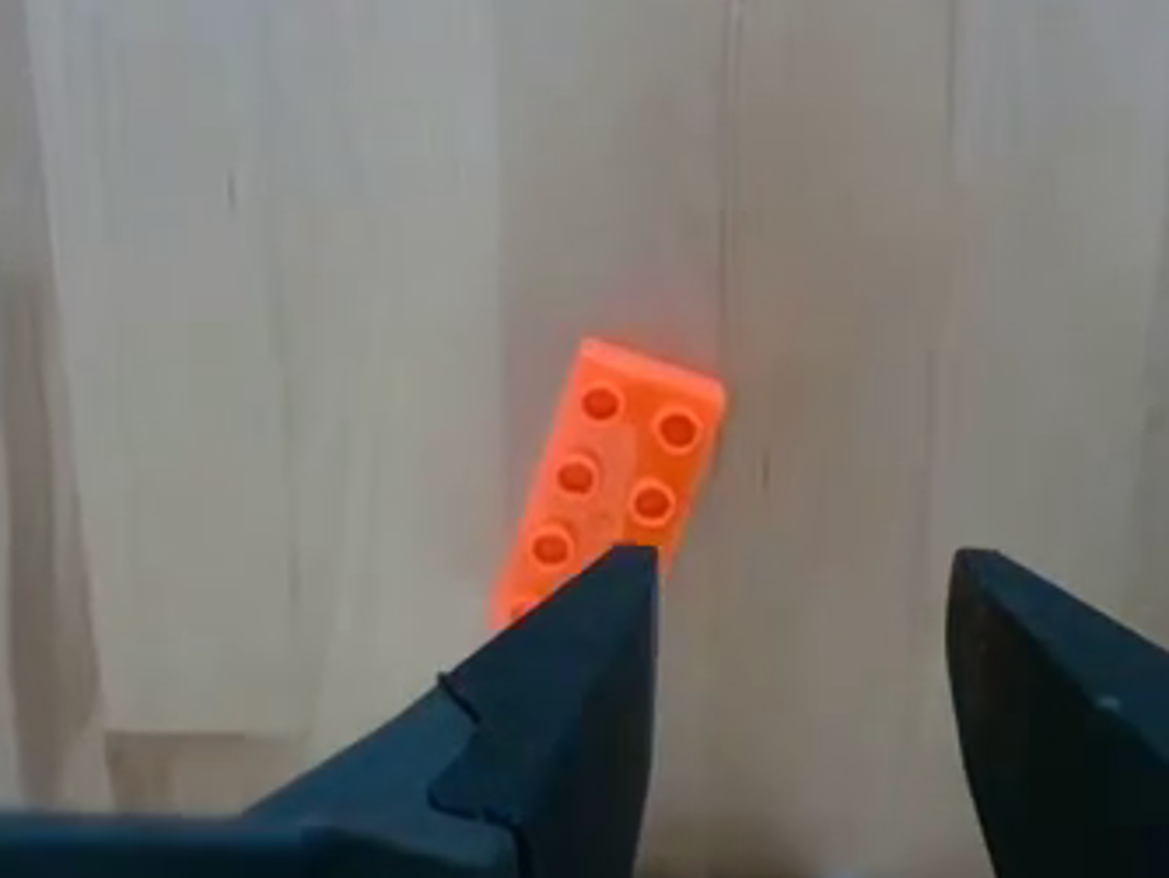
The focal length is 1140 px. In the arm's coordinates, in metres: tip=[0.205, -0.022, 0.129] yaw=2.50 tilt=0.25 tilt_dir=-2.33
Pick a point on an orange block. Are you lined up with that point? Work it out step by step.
Orange block: pixel (610, 477)
Where the gripper would land: (733, 423)
Error right in the picture: about -0.026 m
Error up in the picture: about -0.009 m
Picture right, in the arm's axes = (cos(yaw), sin(yaw)) = (cos(2.50), sin(2.50)) = (-0.801, 0.598)
Picture up, in the arm's axes = (-sin(yaw), cos(yaw)) = (-0.598, -0.801)
Move = error right * picture right + error up * picture up = -0.026 * (-0.801, 0.598) + (-0.009) * (-0.598, -0.801) = (0.026, -0.008) m
New position = tip + move = (0.205, -0.022) + (0.026, -0.008) = (0.231, -0.030) m
Distance to move = sqrt(0.026^2 + (-0.008)^2) = 0.027 m
Lined up (within 0.02 m)? 0.027 >= 0.02, so no
